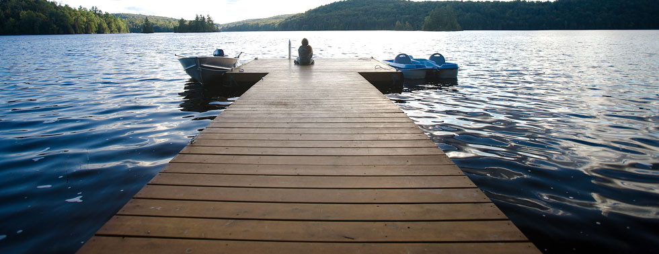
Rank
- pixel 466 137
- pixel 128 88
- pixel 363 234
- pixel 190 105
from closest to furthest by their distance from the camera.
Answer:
pixel 363 234, pixel 466 137, pixel 190 105, pixel 128 88

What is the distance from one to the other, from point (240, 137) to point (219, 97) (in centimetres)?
641

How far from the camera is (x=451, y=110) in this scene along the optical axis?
761 centimetres

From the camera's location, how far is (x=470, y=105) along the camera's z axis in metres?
8.11

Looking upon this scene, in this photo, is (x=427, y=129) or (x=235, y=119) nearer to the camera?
(x=235, y=119)

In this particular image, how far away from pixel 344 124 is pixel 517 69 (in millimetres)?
13991

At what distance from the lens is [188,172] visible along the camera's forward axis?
2762 millimetres

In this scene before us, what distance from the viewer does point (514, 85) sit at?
10742 mm

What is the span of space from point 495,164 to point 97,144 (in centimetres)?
626

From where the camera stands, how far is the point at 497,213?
210 cm

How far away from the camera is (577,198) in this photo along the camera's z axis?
3.45 meters

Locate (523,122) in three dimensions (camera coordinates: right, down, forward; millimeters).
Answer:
(3972, -83, 6379)

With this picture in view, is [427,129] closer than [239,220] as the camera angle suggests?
No

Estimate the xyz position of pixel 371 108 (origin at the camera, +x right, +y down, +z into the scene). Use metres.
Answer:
(0.73, -0.33, 5.38)

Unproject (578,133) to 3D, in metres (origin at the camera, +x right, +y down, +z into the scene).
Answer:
(4.50, 0.11, 5.63)

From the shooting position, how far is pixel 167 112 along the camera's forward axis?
7.61 meters

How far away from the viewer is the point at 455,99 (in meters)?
8.95

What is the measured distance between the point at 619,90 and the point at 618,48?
2230cm

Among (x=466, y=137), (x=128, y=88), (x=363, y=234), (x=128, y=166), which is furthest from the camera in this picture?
(x=128, y=88)

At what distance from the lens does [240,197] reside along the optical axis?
233 cm

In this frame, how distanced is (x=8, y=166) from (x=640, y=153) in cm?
895

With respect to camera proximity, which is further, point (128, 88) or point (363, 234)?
point (128, 88)

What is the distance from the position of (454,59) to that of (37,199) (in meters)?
21.5
